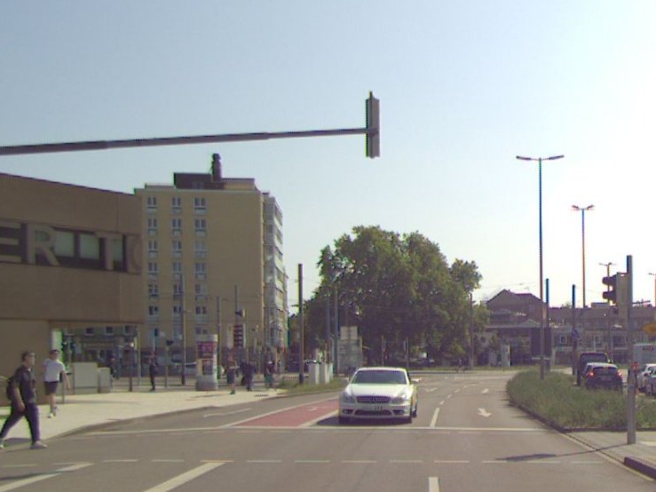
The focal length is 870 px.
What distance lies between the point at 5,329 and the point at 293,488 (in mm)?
24353

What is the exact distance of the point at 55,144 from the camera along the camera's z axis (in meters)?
17.5

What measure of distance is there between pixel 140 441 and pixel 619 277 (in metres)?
9.18

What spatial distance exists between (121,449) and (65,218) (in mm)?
20988

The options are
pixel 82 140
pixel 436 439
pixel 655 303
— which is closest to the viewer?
pixel 436 439

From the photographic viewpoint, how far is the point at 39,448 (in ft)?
50.6

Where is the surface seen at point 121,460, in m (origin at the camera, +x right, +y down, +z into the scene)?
(-2.82, 2.89, 12.77)

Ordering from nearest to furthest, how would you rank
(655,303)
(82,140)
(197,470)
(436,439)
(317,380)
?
(197,470) → (436,439) → (82,140) → (655,303) → (317,380)

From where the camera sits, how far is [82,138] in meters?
17.4

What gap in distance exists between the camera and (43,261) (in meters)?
33.2

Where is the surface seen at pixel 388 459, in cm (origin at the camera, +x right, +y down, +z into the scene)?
(86, 296, 1253)

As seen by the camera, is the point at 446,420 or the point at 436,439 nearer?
the point at 436,439

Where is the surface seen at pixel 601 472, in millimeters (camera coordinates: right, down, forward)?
(3546, 2827, 10816)

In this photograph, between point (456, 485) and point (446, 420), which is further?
point (446, 420)

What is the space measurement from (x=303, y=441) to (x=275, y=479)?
477cm

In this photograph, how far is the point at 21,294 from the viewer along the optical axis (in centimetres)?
3256

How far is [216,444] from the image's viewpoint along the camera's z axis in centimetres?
1515

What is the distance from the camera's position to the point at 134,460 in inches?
504

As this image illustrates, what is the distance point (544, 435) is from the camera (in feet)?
54.0

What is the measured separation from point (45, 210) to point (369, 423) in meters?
18.0

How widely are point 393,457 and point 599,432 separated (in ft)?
19.4

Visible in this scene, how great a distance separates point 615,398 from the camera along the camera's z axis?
750 inches

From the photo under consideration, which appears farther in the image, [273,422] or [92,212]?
[92,212]
